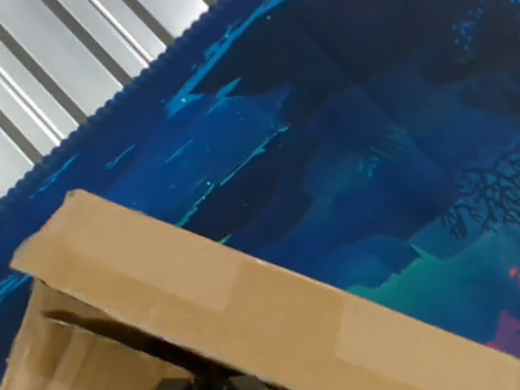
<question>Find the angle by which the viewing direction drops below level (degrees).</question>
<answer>81 degrees</answer>
